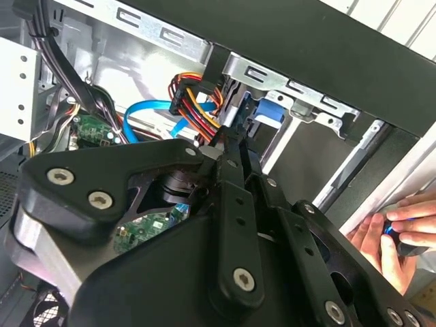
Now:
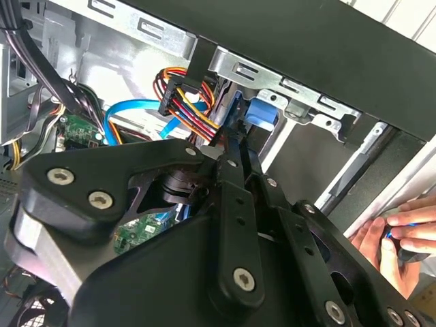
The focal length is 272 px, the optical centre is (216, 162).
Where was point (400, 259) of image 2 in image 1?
[399, 253]
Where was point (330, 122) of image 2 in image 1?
[331, 120]
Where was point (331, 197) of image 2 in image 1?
[333, 190]
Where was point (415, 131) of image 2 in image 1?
[409, 128]
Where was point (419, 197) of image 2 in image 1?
[417, 193]
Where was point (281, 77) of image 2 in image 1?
[288, 79]
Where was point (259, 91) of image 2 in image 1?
[267, 92]
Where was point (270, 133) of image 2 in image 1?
[276, 130]
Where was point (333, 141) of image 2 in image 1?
[335, 137]
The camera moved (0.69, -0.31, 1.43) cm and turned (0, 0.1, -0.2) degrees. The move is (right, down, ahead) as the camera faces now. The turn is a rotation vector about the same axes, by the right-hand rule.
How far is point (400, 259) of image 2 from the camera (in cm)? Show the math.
In image 1: (399, 253)
Lens distortion: small
Without the rotation = (399, 253) rotated by (0, -0.1, 0.2) degrees = (398, 254)
Parallax in y = 254 − 259 = -5 px, too small to triangulate
Estimated depth ≈ 36.9 cm
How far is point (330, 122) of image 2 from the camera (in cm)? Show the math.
In image 1: (331, 120)
Lens distortion: small
Without the rotation = (331, 120) rotated by (0, -0.1, 0.2) degrees = (331, 120)
Parallax in y = 120 − 122 = -2 px, too small to triangulate
Estimated depth ≈ 15.2 cm
